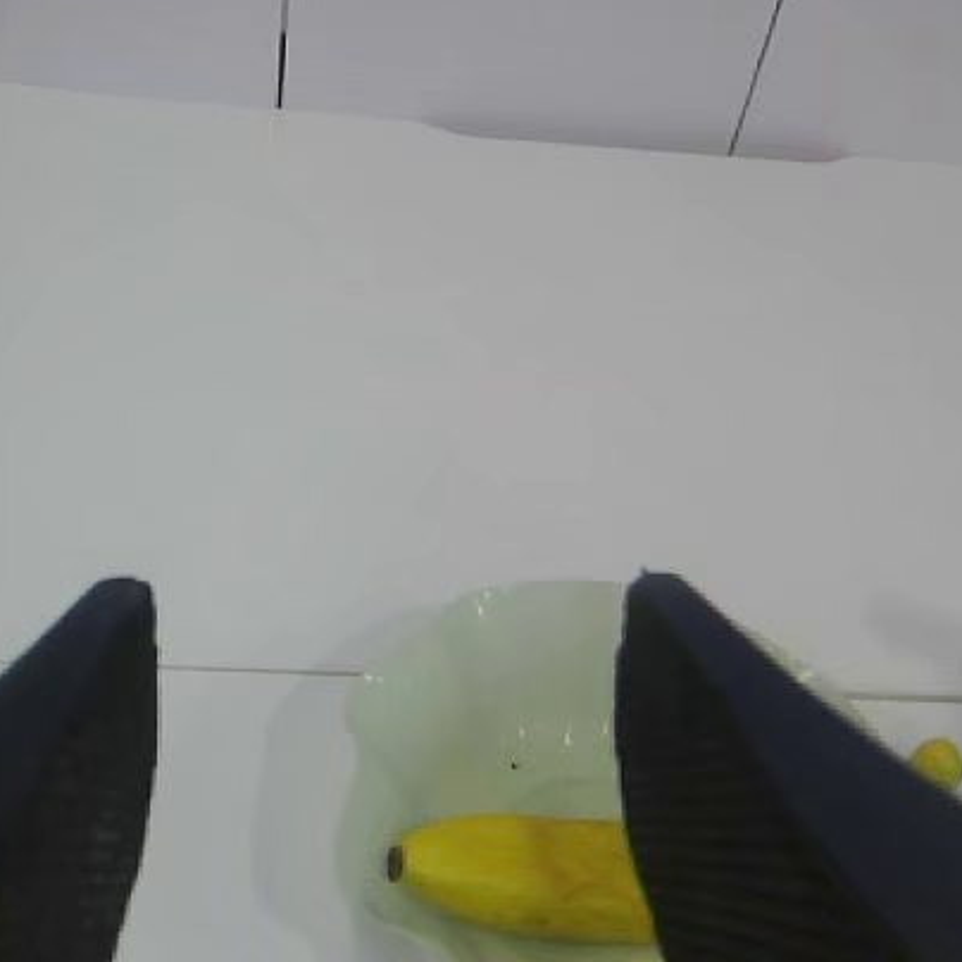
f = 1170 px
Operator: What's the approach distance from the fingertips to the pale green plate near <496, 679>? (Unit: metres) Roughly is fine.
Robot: 0.30m
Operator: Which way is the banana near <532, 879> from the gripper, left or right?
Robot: right
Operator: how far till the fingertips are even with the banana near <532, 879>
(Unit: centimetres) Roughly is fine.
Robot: 21cm
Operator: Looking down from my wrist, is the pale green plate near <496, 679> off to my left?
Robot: no
